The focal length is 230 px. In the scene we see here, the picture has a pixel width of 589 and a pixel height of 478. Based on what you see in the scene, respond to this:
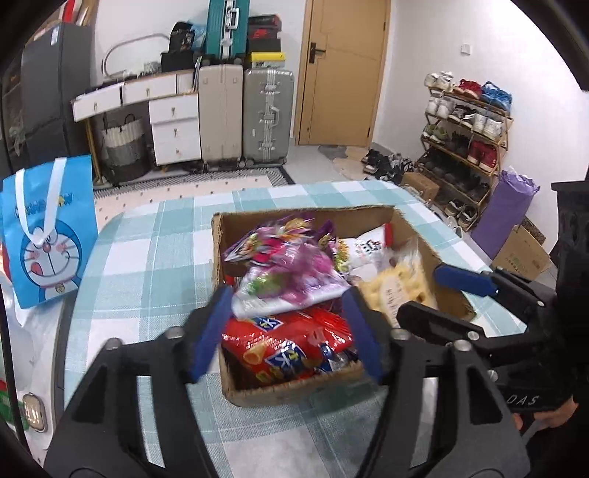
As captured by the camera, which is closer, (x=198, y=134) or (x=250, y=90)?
(x=250, y=90)

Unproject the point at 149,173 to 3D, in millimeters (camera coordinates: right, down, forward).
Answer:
(-1246, -521, 1712)

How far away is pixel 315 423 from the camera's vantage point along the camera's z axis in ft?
0.560

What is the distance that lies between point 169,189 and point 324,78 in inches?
84.64

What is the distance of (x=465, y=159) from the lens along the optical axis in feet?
4.957

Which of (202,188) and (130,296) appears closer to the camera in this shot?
(130,296)

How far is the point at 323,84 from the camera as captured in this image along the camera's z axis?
2303 mm

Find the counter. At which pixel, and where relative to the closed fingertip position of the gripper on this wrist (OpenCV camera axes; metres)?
(147,257), offset (-0.238, 0.009, 0.198)

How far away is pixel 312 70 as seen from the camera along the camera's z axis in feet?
7.074

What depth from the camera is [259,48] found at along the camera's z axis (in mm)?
1609

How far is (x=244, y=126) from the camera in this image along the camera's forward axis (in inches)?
67.40

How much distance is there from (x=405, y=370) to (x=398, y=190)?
578mm

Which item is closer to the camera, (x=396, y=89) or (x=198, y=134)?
(x=198, y=134)

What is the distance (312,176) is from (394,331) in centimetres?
180.4

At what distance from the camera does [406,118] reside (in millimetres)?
2344

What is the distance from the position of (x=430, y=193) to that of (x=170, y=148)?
7.957 feet

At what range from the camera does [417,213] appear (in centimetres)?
48.1

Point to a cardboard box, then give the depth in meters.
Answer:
[410,232], 0.279 meters

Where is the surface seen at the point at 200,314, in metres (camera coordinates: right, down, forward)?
(-0.036, 0.034, 0.085)
